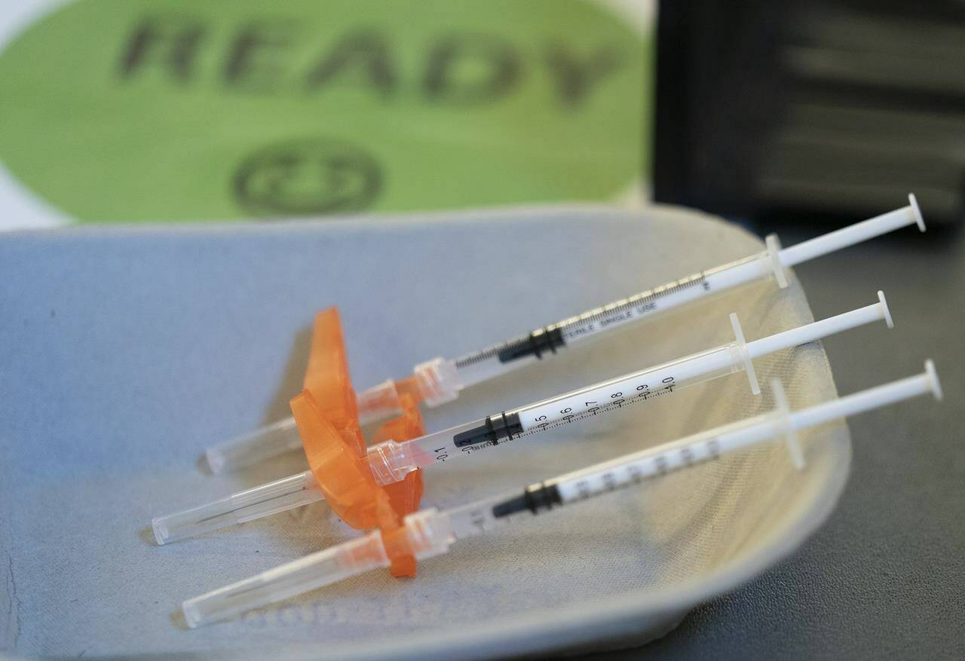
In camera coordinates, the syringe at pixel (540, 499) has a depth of 27 cm.
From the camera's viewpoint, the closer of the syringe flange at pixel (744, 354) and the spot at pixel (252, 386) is the syringe flange at pixel (744, 354).
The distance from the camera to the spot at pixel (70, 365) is 31 cm.
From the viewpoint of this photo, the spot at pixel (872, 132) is 41 cm away.
